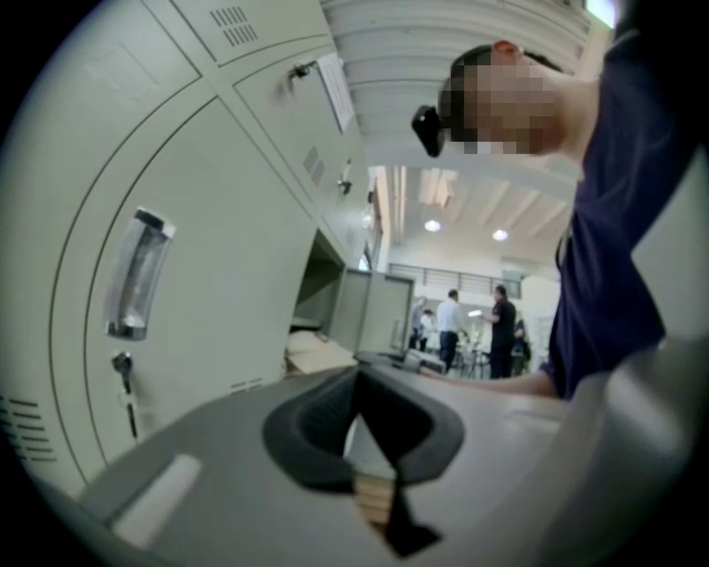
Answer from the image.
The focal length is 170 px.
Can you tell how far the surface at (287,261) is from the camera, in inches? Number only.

11.0

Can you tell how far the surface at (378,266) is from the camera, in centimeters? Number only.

557.4

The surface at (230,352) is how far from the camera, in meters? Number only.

0.181

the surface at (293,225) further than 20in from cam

No

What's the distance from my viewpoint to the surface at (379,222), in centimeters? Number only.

515.9

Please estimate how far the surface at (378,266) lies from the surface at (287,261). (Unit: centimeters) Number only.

538.8

